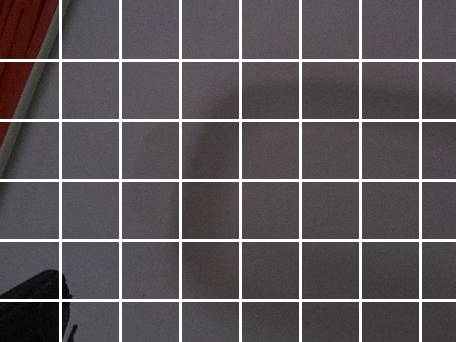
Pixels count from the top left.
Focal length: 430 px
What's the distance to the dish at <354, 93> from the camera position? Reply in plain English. Roughly 0.251 m from the viewpoint.
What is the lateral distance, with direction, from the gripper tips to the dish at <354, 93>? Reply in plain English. Should be 0.049 m to the right.
